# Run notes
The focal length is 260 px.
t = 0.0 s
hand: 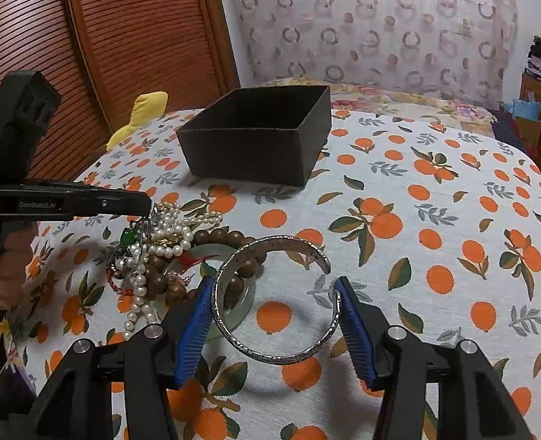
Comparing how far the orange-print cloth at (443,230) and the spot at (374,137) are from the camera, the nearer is the orange-print cloth at (443,230).
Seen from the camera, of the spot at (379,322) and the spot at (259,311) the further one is the spot at (259,311).
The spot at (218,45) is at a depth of 114.1 cm.
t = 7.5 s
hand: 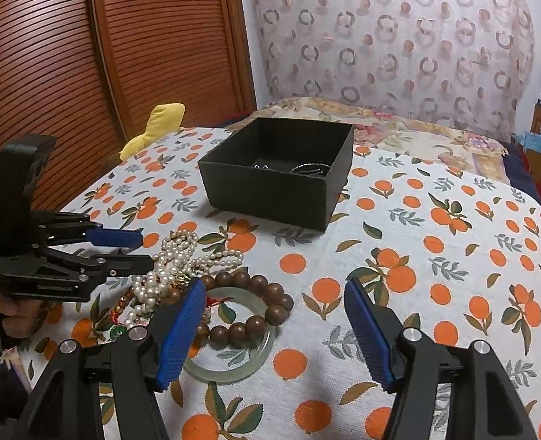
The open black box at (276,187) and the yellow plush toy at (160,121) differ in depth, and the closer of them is the open black box.
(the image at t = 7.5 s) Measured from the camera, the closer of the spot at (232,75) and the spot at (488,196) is the spot at (488,196).
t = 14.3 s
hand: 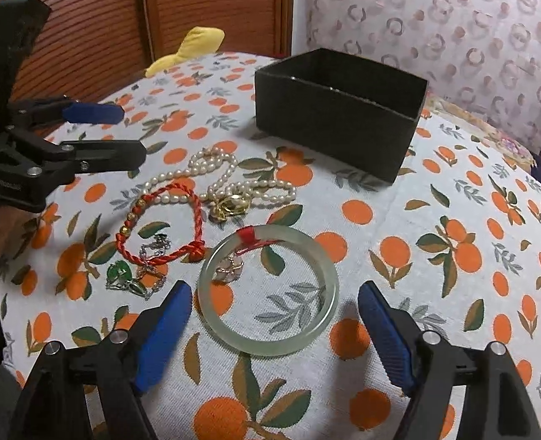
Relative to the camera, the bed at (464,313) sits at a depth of 11.2 cm.
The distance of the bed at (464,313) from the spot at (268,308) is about 11.7 cm.
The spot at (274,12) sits 96.5 cm from the camera.
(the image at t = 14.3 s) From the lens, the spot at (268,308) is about 12.3 cm away.
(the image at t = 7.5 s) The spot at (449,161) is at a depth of 82.7 cm.
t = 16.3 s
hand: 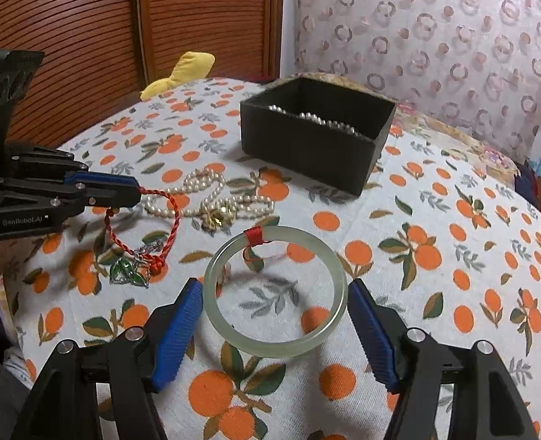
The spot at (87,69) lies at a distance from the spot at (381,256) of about 92.0 cm.
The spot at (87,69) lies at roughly 55.2 cm from the camera.
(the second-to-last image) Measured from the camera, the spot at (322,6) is 153.1 cm away.
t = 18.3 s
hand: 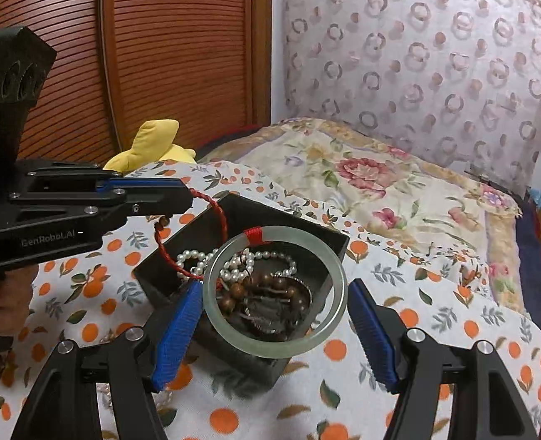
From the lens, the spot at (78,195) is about 9.5 cm away.
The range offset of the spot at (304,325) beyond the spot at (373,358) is 7.7 cm.
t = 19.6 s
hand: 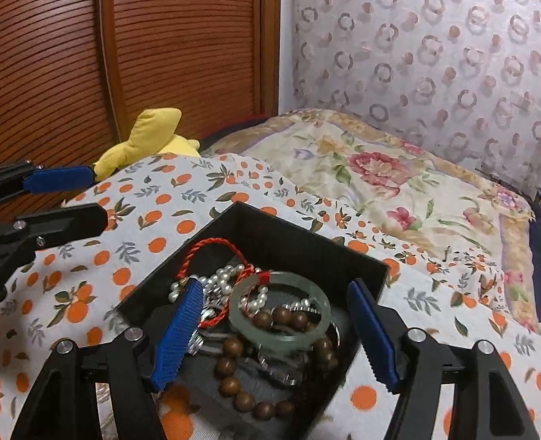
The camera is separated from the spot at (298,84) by 197.5 cm.
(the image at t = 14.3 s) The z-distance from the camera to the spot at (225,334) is 11.3 cm.
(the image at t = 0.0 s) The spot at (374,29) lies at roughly 139.6 cm from the camera.
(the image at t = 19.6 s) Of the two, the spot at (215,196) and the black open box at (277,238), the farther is the spot at (215,196).
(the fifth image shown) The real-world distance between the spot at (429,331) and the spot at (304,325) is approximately 13.3 cm.
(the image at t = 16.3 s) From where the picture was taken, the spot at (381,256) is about 17.4 cm away.
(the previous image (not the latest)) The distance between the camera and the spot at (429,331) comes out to 18.6 cm.
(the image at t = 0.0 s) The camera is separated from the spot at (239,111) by 32.0 cm.
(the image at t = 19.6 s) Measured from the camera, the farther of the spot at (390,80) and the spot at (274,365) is the spot at (390,80).
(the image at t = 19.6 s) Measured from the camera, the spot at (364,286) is 10.6 cm away.
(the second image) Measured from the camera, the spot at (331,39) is 161.8 cm away.
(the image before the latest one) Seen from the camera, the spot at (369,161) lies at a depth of 107.4 cm.
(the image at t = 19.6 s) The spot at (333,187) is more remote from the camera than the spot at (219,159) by 19.9 cm.
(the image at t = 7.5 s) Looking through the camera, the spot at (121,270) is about 17.4 cm away.
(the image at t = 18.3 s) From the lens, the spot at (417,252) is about 62.4 cm away.
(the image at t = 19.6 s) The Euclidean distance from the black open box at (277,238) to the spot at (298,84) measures 214.5 cm.
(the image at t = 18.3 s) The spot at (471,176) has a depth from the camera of 148.6 cm.
